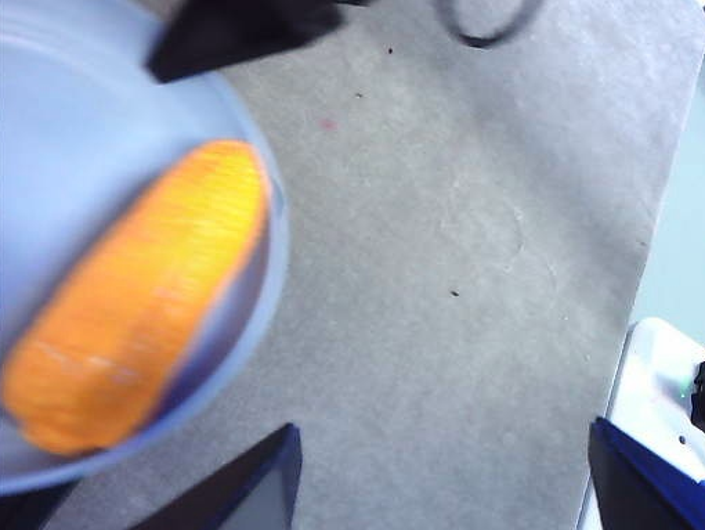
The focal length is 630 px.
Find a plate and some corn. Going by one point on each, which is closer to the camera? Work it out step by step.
Plate: pixel (78, 121), depth ≈ 29.9 cm
Corn: pixel (133, 321), depth ≈ 24.8 cm
Compare the depths: 24.8 < 29.9
Closer to the camera: corn
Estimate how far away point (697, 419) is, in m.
0.430
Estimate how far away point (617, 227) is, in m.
0.489
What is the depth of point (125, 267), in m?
0.254
